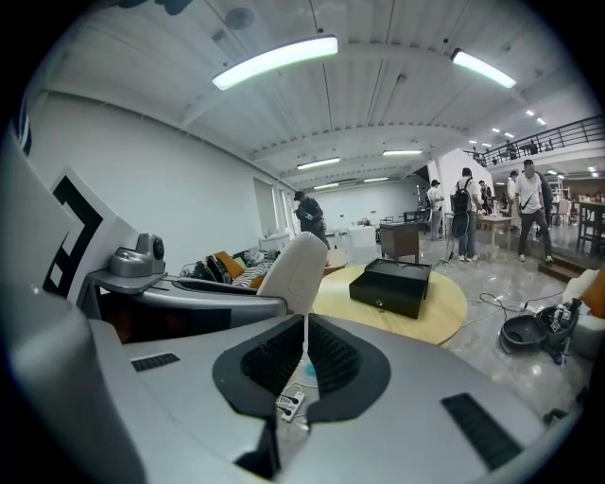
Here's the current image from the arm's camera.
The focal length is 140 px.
> Where along the depth axis is the spot at pixel (288, 202), counting from the camera, in centimeters? Roughly is fine. Return JSON.
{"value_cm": 563}
> From the remote at pixel (296, 269), how far is the container at pixel (390, 284), in centimeters? Roughly is fine. Return JSON.
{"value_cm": 55}
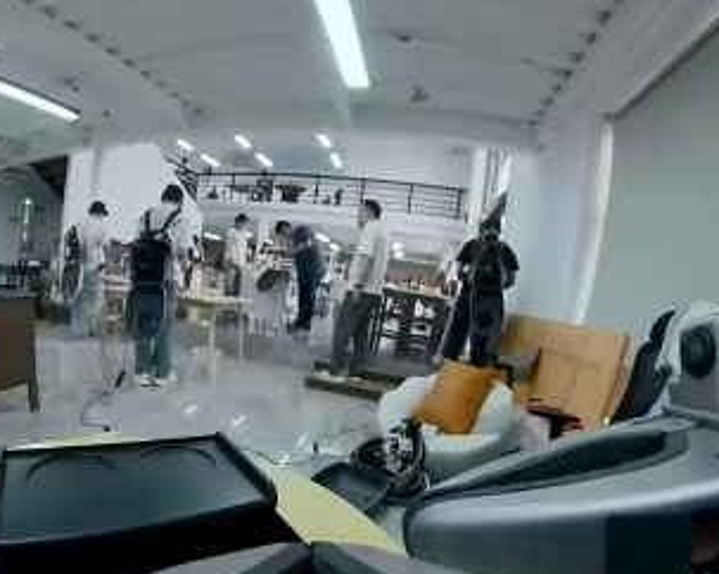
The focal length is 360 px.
> Where along the depth axis is the container at pixel (122, 504), counting from the camera, in centimeters? Roughly is fine. Return JSON.
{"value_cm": 24}
> From the spot at pixel (247, 86), how far is the container at pixel (122, 504), in centimeters? Roughly is fine. Return JSON.
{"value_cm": 452}
